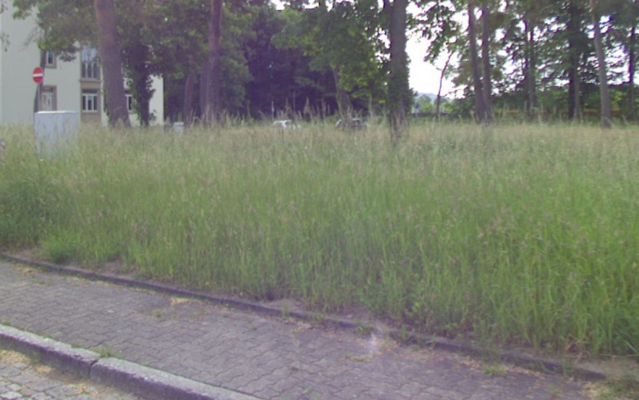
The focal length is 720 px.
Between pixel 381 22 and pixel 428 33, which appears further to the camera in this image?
pixel 428 33

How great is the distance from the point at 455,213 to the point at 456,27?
1722 centimetres

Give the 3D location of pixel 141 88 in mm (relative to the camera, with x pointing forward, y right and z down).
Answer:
(28838, -7320, -4405)

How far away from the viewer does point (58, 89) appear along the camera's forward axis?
53.5m

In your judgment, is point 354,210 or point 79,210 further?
point 79,210

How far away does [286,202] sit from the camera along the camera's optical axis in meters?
6.35

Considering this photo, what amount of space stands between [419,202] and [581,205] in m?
1.15

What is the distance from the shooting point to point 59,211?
792 cm

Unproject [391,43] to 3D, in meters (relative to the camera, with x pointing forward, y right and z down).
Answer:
(22.84, 2.22, -4.76)

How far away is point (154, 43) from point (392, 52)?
351 inches

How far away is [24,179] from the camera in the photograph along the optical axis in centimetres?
808

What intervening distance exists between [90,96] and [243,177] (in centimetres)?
5309

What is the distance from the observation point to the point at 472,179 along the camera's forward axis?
19.9 ft

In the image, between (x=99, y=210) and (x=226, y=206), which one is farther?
(x=99, y=210)

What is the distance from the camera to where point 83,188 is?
297 inches

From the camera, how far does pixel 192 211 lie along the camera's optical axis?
6623 mm

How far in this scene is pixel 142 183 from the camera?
25.2 feet

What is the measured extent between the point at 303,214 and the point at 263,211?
1.14 feet

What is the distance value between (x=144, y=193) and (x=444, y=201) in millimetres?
3303

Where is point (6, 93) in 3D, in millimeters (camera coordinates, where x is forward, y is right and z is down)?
(49659, -22721, -7343)

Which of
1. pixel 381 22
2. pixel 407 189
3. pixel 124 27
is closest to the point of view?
pixel 407 189

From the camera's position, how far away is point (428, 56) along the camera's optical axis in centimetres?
2295

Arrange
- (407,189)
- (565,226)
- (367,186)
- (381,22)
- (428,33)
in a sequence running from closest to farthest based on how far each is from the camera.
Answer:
1. (565,226)
2. (407,189)
3. (367,186)
4. (381,22)
5. (428,33)
